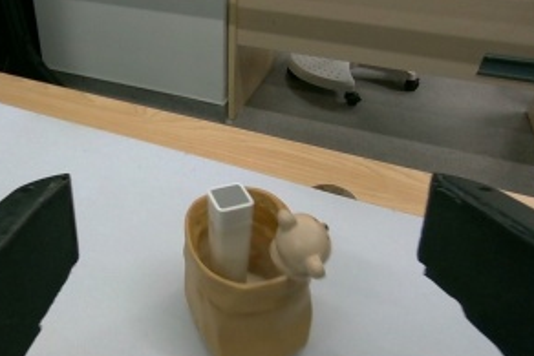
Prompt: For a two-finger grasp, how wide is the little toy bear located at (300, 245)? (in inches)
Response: roughly 1.1 in

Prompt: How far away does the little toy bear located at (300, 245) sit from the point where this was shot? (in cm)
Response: roughly 18.3 cm

